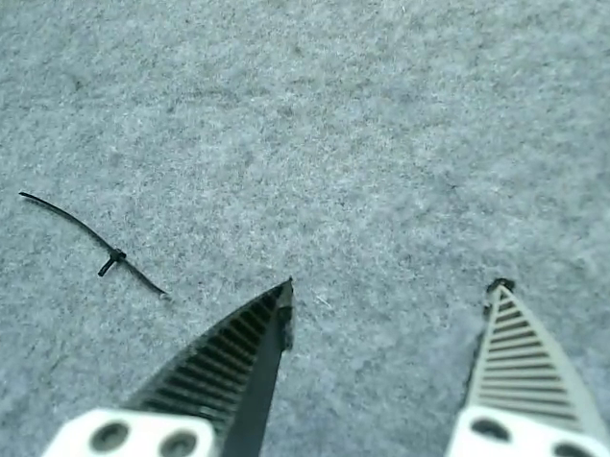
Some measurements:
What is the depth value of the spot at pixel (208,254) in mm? 183 mm
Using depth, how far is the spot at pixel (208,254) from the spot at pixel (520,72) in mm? 144 mm
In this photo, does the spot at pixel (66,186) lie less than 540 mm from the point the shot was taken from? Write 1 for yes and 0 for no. 1
